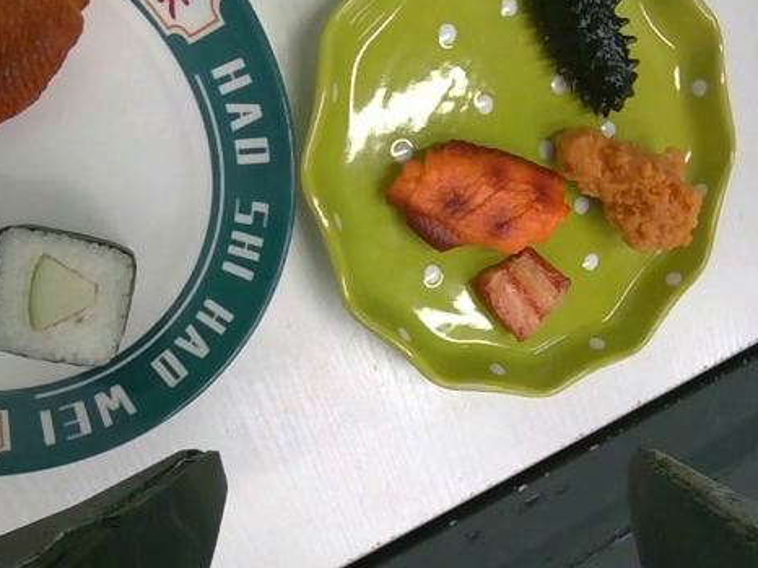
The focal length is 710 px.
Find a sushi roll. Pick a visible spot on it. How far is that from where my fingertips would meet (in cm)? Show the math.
Where the fingertips would meet: pixel (421, 468), depth ≈ 14.9 cm
Sushi roll: pixel (62, 275), depth ≈ 22.2 cm
Forward = object depth − fingertip depth = 22.2 − 14.9 = 7.3 cm
Right of the fingertips ≈ -11.4 cm
Down from the fingertips ≈ -5.1 cm
Straight-line distance = √(forward² + right² + down²) = √(7.3² + (-11.4)² + (-5.1)²) = 14.5 cm
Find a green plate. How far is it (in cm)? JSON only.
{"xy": [436, 72], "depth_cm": 27.0}
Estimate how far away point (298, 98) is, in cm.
25.7
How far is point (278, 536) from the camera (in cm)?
30.9
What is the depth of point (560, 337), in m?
0.325
